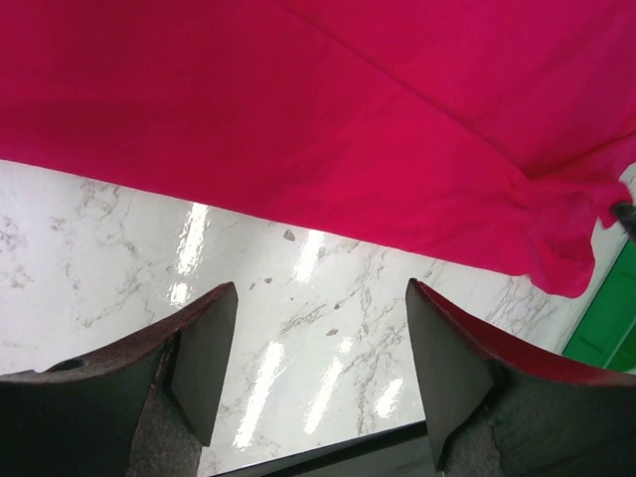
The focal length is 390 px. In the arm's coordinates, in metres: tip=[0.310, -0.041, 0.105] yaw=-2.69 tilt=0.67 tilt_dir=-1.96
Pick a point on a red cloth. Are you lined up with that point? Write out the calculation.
Red cloth: pixel (455, 131)
Spot straight below the gripper: (237, 211)
Error right in the image ≈ 0.167 m
Error up in the image ≈ 0.029 m
Image right, in the arm's axes = (cos(yaw), sin(yaw)) = (cos(-2.69), sin(-2.69)) = (-0.900, -0.436)
Image up, in the arm's axes = (-sin(yaw), cos(yaw)) = (0.436, -0.900)
Move = error right * image right + error up * image up = 0.167 * (-0.900, -0.436) + 0.029 * (0.436, -0.900) = (-0.138, -0.099) m
Goal = tip + move = (0.310, -0.041) + (-0.138, -0.099) = (0.172, -0.140) m
Distance to move = sqrt((-0.138)^2 + (-0.099)^2) = 0.170 m
Lined up (within 0.02 m)? 0.170 >= 0.02, so no
